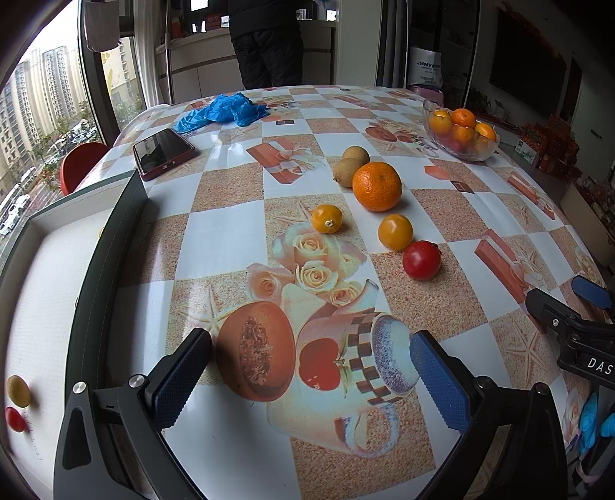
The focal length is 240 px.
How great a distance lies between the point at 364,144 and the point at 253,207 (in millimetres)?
164

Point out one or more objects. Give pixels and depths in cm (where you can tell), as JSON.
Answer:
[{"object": "phone", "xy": [165, 153], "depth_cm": 23.5}, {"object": "white tray", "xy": [50, 277]}]

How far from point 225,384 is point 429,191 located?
8.69 inches

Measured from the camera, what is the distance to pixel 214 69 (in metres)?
1.023

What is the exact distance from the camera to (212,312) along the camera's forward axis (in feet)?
0.400

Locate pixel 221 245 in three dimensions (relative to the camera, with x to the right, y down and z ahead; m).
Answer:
(-0.060, -0.012, 0.152)

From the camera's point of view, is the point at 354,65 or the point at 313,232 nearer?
the point at 313,232

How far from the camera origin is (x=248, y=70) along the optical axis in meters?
0.935

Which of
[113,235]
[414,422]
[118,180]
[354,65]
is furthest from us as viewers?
[354,65]

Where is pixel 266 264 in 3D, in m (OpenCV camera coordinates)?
(-0.026, 0.001, 0.142)

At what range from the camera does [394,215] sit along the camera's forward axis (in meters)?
0.144

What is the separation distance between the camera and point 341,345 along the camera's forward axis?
0.371ft

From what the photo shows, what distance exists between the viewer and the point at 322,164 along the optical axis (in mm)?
216

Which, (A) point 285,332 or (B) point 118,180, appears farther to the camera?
(B) point 118,180

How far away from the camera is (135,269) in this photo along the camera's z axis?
13.8 centimetres

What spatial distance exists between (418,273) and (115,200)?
0.278 m

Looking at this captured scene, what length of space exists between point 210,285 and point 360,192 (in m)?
0.117

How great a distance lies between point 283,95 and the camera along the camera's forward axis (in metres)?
0.413
